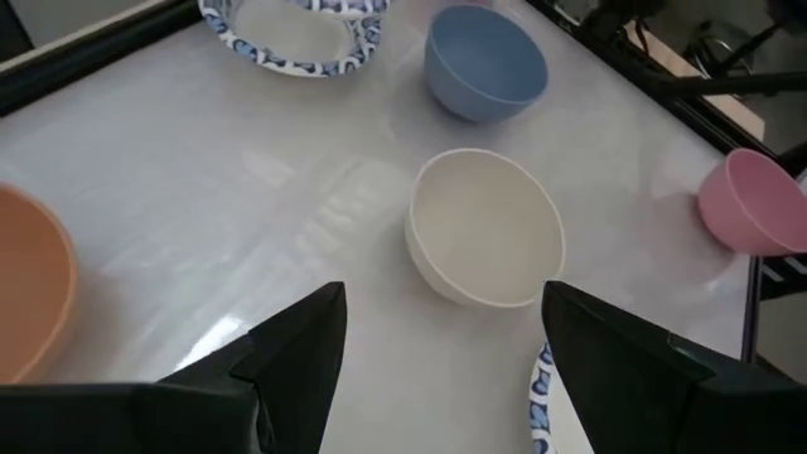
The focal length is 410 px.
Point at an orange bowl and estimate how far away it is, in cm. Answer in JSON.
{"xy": [38, 256], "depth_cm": 27.8}
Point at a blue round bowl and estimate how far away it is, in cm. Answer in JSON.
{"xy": [486, 63], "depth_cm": 53.7}
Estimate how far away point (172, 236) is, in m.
0.339
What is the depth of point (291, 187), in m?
0.397
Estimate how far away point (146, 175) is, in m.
0.354
